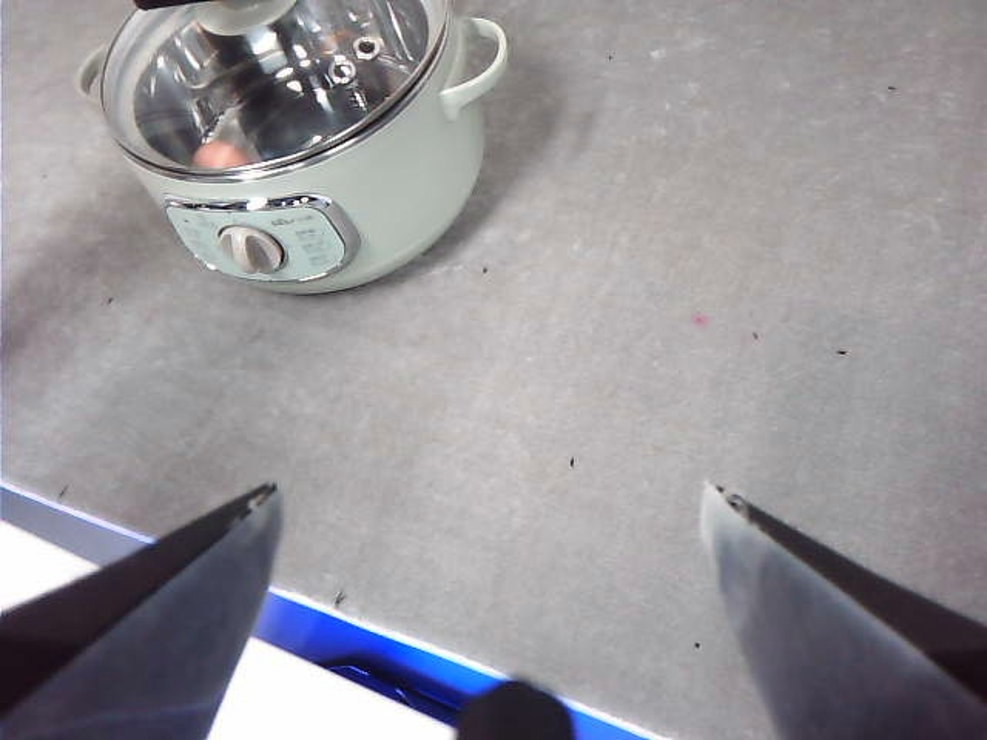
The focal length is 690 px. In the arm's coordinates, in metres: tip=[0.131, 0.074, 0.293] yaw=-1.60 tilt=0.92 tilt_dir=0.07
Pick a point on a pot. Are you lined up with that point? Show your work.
Pot: pixel (320, 207)
Going straight down, the gripper lands at: (568, 684)
Error right in the image ≈ -0.134 m
Error up in the image ≈ 0.252 m
Image right, in the arm's axes = (cos(yaw), sin(yaw)) = (cos(-1.60), sin(-1.60)) = (-0.029, -1.000)
Image up, in the arm's axes = (-sin(yaw), cos(yaw)) = (1.000, -0.029)
Move = error right · image right + error up · image up = -0.134 · (-0.029, -1.000) + 0.252 · (1.000, -0.029) = (0.256, 0.127) m
Goal = tip + move = (0.131, 0.074) + (0.256, 0.127) = (0.387, 0.201) m
Distance to move = √(0.256² + 0.127²) = 0.286 m
Lined up (within 0.02 m)? 0.286 ≥ 0.02, so no
